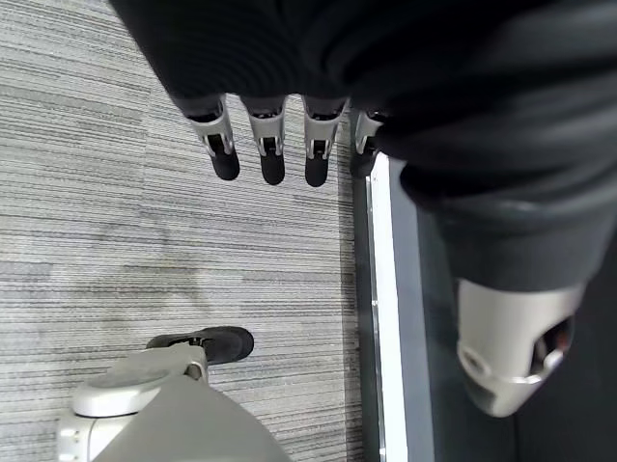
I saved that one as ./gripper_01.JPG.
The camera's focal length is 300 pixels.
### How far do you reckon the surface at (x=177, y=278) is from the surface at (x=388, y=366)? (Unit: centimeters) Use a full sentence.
The estimated distance from the surface at (x=388, y=366) to the surface at (x=177, y=278) is 43.5 cm.

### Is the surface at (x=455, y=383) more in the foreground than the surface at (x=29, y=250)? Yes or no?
no

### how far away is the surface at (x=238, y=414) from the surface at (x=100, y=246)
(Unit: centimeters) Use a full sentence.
Measured point to point, the surface at (x=100, y=246) and the surface at (x=238, y=414) are 53.8 cm apart.

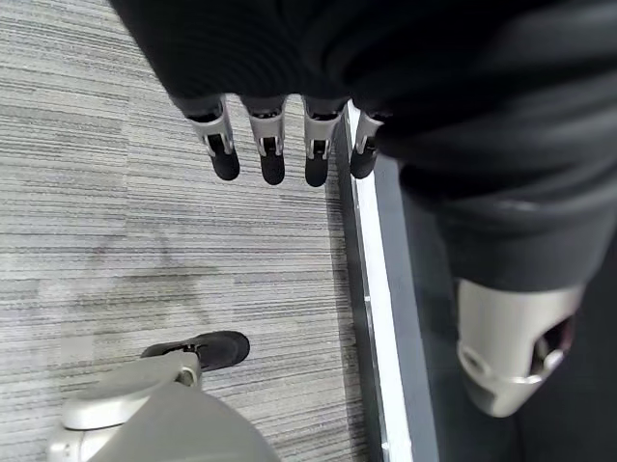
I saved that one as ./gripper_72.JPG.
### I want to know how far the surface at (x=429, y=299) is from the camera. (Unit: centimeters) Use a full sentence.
Relative to the camera, the surface at (x=429, y=299) sits at a depth of 62.5 cm.

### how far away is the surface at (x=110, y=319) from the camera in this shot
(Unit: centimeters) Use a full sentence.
By my estimate, the surface at (x=110, y=319) is 53.1 cm from the camera.

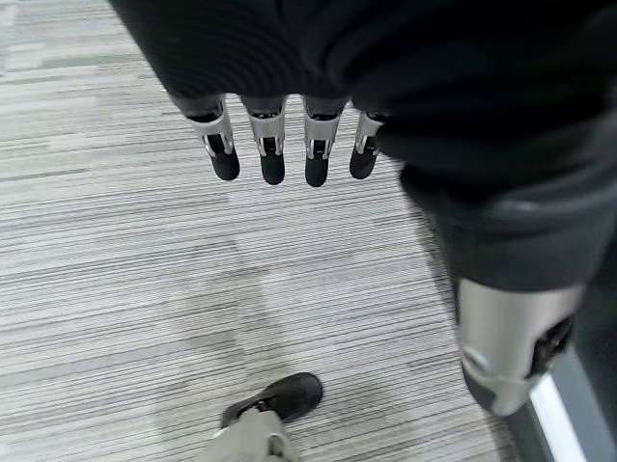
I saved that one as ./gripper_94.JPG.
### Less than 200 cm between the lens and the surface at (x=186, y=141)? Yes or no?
yes

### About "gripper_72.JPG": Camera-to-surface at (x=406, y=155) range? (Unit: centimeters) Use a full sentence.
The z-distance from the camera to the surface at (x=406, y=155) is 5.8 cm.

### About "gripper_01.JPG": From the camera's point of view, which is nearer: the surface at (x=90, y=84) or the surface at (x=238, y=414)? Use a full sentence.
Depth-wise, of the surface at (x=90, y=84) and the surface at (x=238, y=414), the nearer is the surface at (x=238, y=414).

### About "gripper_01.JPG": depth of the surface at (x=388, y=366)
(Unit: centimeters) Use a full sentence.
The range from the camera to the surface at (x=388, y=366) is 55.1 cm.

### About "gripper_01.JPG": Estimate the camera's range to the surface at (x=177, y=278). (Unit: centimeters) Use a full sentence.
The distance between the lens and the surface at (x=177, y=278) is 58.6 cm.

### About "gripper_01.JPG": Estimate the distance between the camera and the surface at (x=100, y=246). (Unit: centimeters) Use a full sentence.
The distance from the camera to the surface at (x=100, y=246) comes out to 54.8 cm.

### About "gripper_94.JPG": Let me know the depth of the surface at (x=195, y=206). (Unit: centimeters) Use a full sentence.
The distance from the camera to the surface at (x=195, y=206) comes out to 67.2 cm.

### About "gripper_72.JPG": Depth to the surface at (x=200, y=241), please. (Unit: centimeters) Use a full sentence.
The distance from the camera to the surface at (x=200, y=241) comes out to 62.2 cm.

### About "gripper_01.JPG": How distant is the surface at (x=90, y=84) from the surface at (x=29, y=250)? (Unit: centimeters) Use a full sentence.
Going straight from the surface at (x=29, y=250) to the surface at (x=90, y=84) covers 32.7 cm.

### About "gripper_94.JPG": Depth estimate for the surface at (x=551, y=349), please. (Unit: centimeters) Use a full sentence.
The depth of the surface at (x=551, y=349) is 6.0 cm.

